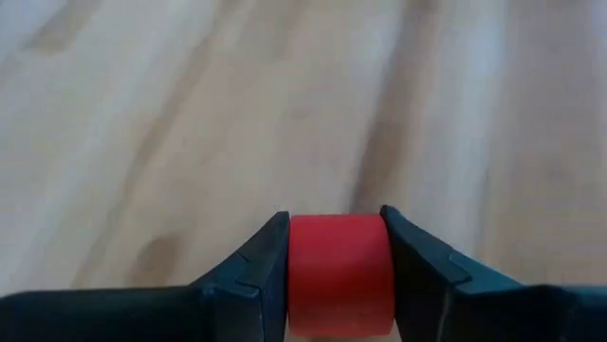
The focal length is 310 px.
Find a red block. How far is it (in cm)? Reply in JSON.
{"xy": [340, 257], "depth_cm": 8.6}
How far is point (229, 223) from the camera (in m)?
0.111
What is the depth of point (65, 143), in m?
0.135
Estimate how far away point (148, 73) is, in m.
0.143
